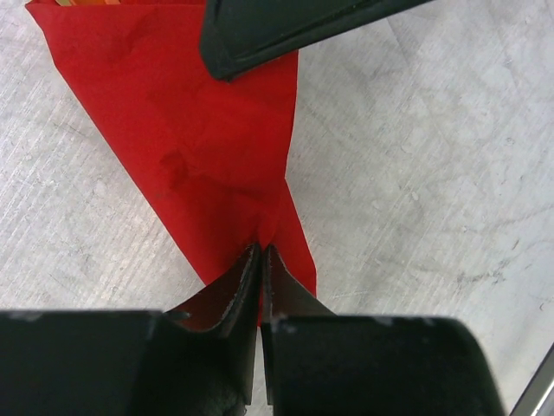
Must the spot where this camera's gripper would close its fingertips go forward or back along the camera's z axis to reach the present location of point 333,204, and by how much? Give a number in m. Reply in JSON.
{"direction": "forward", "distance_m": 0.023}

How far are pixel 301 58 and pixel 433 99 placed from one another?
0.237ft

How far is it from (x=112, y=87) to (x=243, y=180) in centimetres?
6.9

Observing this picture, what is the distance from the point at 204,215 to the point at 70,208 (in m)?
0.06

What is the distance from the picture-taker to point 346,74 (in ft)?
0.55

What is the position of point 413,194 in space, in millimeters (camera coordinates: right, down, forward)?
(72, -9, 178)

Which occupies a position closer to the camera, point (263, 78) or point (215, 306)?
point (215, 306)

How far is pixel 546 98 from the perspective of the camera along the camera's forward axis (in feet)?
0.61

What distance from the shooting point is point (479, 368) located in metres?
0.03

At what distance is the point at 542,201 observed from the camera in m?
0.19

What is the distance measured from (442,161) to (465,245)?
0.157ft

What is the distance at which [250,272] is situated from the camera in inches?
4.24

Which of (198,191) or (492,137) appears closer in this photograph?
(198,191)

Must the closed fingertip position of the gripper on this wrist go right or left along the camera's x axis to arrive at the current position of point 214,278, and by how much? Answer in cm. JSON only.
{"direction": "left", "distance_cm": 2.4}

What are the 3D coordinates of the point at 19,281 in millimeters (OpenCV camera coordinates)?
(-116, 31, 153)

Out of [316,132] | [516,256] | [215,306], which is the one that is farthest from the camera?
[516,256]

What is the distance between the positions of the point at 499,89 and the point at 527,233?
0.08 metres

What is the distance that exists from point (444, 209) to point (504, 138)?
52 millimetres

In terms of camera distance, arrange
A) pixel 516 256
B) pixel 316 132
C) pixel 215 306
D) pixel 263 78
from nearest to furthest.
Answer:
pixel 215 306 < pixel 263 78 < pixel 316 132 < pixel 516 256

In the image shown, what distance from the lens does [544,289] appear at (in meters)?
0.19

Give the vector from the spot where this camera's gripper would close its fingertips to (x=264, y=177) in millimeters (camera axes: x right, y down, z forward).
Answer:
(0, -33, 6)

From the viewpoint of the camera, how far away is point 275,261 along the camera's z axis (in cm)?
12.0

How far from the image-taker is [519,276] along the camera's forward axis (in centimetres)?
19.1

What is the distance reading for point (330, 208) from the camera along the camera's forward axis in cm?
17.2

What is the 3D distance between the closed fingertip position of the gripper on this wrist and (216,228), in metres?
0.03

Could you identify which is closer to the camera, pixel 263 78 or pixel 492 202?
pixel 263 78

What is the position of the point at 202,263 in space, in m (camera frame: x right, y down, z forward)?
(-0.034, 0.024, 0.160)
